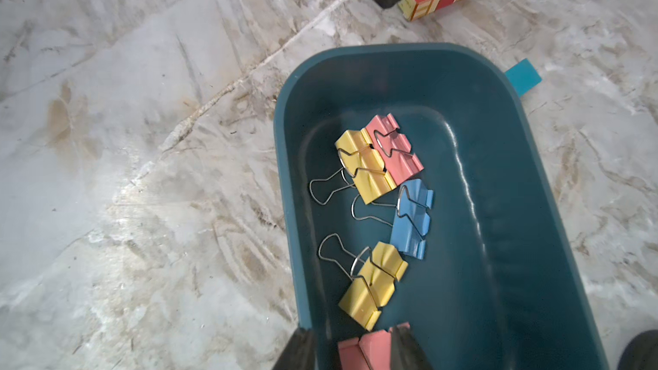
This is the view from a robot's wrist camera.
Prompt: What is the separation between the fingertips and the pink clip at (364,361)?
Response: About 0.105 m from the pink clip at (364,361).

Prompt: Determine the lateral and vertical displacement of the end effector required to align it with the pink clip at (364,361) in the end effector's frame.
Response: Shift 0.006 m to the right and 0.091 m down.

